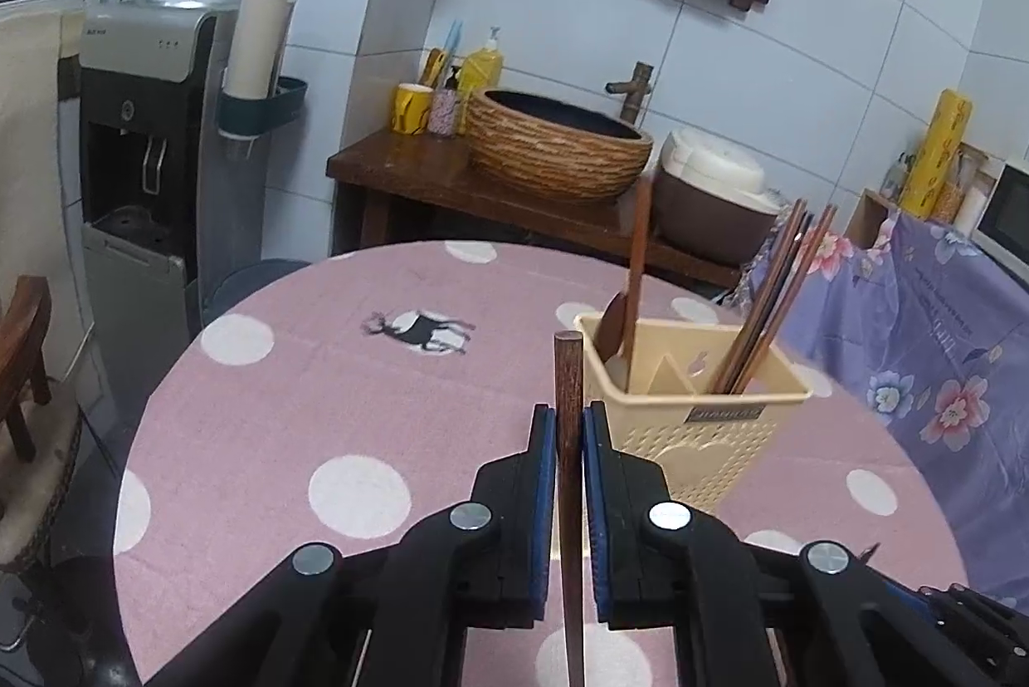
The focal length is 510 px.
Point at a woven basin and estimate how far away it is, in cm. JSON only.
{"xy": [561, 146], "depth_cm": 85.6}
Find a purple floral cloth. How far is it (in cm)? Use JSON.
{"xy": [984, 395], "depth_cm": 69.3}
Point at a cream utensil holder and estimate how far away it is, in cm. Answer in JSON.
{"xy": [694, 429], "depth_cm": 26.2}
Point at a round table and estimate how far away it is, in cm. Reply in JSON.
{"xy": [254, 478], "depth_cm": 27.9}
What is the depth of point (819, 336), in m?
0.895
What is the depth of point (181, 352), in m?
0.755
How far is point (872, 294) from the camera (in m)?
0.936
